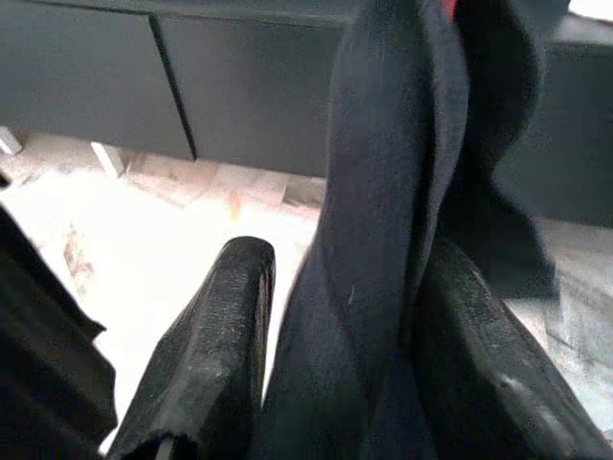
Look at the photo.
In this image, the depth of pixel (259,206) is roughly 1028 mm.
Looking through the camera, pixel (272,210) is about 1020 mm away.
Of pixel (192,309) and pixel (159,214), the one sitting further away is pixel (159,214).
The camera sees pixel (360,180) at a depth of 71 mm.
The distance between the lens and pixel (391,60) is 73 mm.
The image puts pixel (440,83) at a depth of 69 mm.
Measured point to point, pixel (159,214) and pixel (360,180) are 1034 mm apart.
